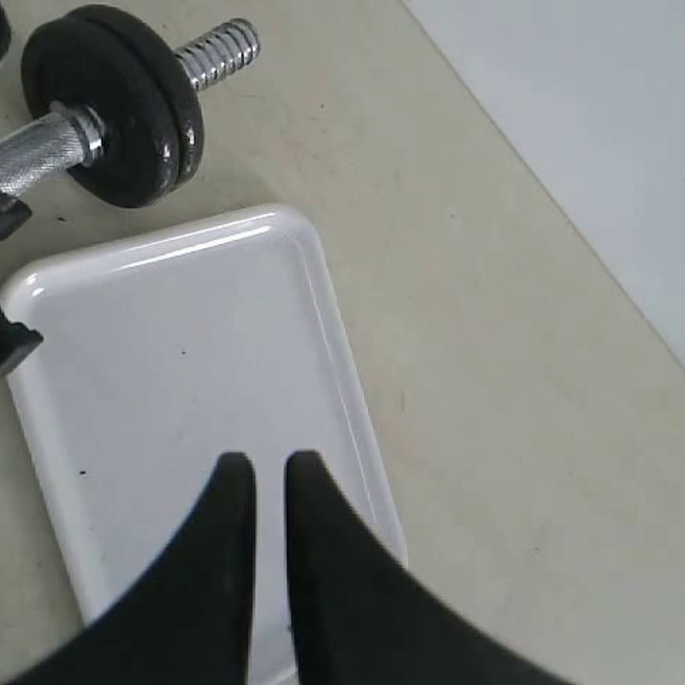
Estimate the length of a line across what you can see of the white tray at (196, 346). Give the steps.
Physical size: about 19.6 cm
Edge pixels: (47, 503), (366, 412)
Size in the image = sqrt((366 - 47)^2 + (503 - 412)^2) = 332 px
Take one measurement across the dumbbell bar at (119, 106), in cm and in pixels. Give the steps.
Physical size: about 8.4 cm
Edge pixels: (25, 56), (201, 149)
Size in the image = sqrt((201 - 25)^2 + (149 - 56)^2) = 199 px
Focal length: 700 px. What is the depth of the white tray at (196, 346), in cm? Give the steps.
Distance from the camera = focal length * physical size / size in the image = 700 * 19.6 / 332 = 41.3 cm
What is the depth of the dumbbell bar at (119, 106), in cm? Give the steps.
Distance from the camera = focal length * physical size / size in the image = 700 * 8.4 / 199 = 29.5 cm
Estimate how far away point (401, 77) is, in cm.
49.2
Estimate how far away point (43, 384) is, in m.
0.354
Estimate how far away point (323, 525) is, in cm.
9.1
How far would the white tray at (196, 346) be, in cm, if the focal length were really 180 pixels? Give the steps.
Distance from the camera = focal length * physical size / size in the image = 180 * 19.6 / 332 = 10.6 cm
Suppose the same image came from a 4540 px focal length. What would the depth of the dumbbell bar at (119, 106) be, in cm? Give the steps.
Distance from the camera = focal length * physical size / size in the image = 4540 * 8.4 / 199 = 191.6 cm
